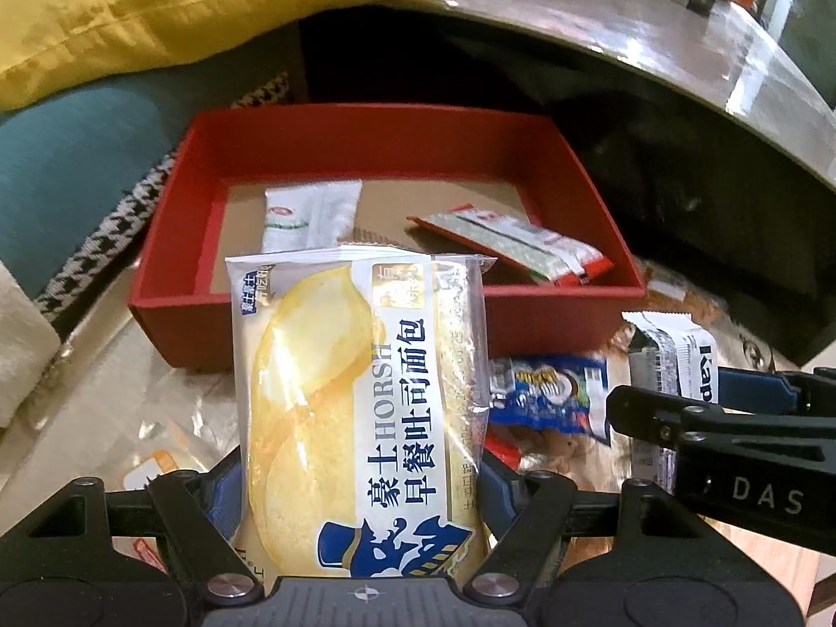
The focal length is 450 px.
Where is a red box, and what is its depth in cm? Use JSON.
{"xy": [548, 298], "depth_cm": 19.9}
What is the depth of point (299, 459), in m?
0.126
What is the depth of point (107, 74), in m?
0.188
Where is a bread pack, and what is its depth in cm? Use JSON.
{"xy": [361, 400], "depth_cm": 13.2}
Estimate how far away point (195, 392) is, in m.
0.254
